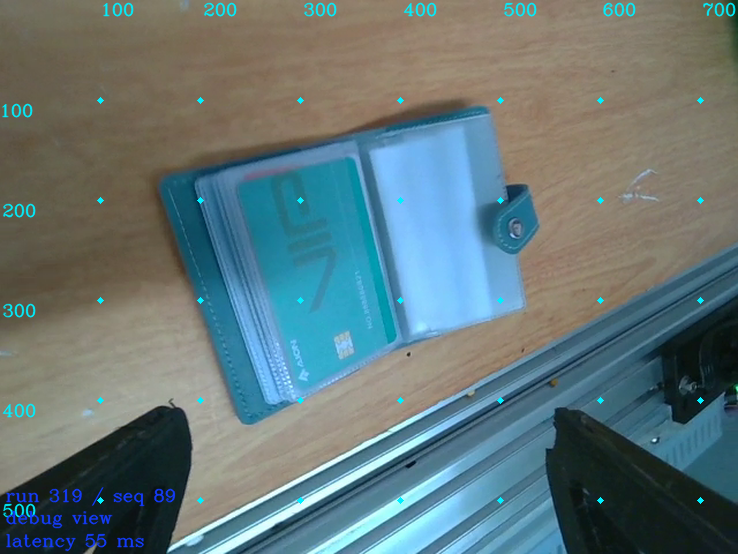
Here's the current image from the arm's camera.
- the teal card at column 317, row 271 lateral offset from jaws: Left 2.2cm
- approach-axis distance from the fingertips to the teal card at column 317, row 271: 9.4cm
